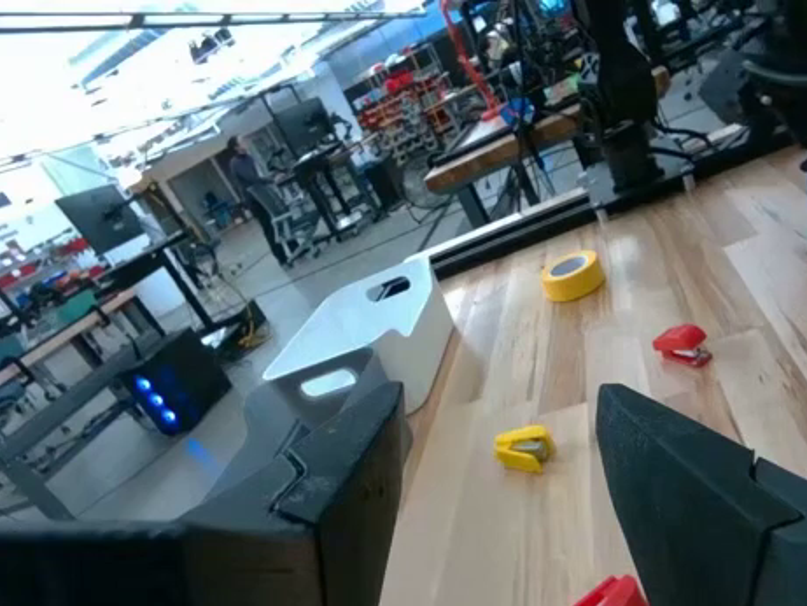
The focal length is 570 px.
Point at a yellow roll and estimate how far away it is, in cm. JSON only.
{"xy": [569, 274], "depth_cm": 56.9}
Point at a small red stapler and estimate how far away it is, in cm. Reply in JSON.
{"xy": [678, 342], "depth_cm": 40.2}
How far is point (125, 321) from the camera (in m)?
3.60
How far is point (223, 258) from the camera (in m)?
4.92
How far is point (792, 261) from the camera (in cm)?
44.7
